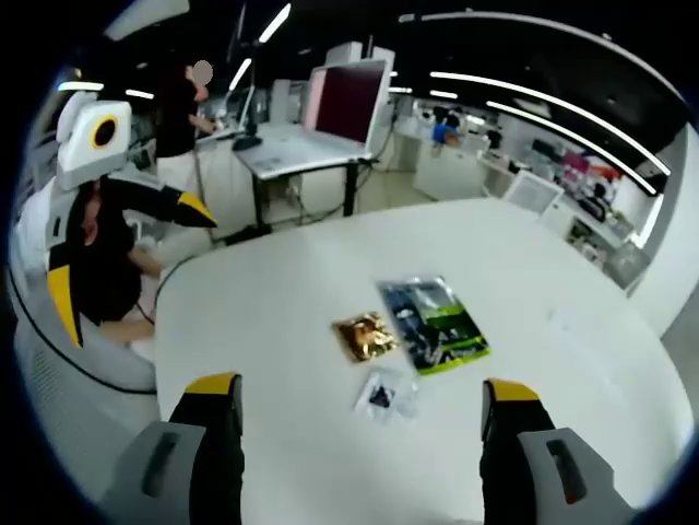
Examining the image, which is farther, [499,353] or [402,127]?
[402,127]

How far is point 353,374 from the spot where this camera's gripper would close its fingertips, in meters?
0.12

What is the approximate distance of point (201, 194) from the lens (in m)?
1.28

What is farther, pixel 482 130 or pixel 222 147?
pixel 482 130

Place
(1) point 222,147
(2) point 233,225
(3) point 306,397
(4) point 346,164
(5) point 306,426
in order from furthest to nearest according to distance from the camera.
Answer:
(2) point 233,225 → (1) point 222,147 → (4) point 346,164 → (3) point 306,397 → (5) point 306,426

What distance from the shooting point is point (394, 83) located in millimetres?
3625

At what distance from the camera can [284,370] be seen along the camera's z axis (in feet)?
0.74

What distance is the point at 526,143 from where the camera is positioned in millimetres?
2953

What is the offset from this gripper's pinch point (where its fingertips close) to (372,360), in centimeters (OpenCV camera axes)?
(-0.1, 4.3, 12.2)

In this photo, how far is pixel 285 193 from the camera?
2.04m

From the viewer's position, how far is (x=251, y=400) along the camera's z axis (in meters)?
0.19

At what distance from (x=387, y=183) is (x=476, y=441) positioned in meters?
3.22

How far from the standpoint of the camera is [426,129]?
2.55 metres

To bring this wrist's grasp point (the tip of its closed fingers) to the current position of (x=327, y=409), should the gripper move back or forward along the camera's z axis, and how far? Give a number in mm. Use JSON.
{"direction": "forward", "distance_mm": 71}

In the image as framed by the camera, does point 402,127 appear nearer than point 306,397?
No

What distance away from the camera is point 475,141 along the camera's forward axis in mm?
2441

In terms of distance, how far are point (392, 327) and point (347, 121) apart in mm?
486

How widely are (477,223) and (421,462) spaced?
607 mm

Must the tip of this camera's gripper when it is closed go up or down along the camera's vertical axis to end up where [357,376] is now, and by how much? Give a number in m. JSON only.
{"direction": "down", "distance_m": 0.056}

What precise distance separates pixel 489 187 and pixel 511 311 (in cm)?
236.1

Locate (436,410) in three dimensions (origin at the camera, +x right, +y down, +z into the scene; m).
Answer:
(0.076, 0.145, 0.206)

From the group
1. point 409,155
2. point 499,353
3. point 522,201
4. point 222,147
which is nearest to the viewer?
point 499,353

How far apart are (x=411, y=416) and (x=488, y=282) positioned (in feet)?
0.96

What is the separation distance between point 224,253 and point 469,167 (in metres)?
2.58

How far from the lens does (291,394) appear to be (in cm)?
20.5

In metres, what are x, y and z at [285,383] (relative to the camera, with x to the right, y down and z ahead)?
(-0.082, 0.114, 0.213)

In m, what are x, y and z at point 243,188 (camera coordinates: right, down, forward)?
(-0.862, -0.605, 1.410)
